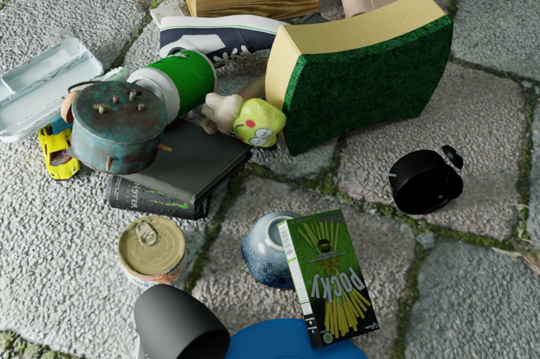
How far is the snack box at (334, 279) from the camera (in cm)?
71.8
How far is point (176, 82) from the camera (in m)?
0.84
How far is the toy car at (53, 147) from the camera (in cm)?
87.5
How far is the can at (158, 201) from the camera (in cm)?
81.1
